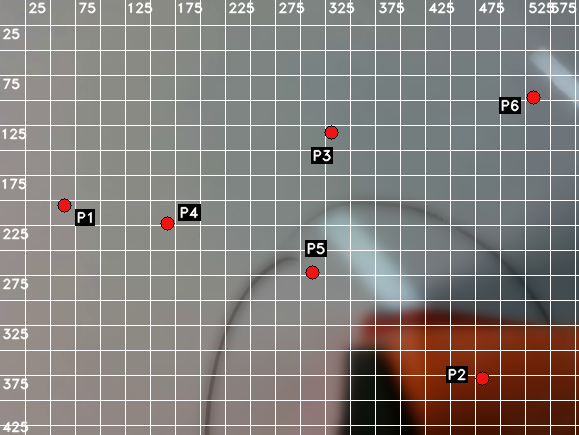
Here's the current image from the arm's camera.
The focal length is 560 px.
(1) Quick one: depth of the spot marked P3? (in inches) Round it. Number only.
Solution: 8
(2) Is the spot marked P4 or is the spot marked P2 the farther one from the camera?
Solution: spot marked P4
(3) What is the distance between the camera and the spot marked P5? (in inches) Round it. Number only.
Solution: 8
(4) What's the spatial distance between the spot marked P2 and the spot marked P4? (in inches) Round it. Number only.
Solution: 5
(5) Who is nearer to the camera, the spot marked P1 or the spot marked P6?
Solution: spot marked P1
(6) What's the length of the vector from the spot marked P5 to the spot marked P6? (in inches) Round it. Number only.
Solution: 4
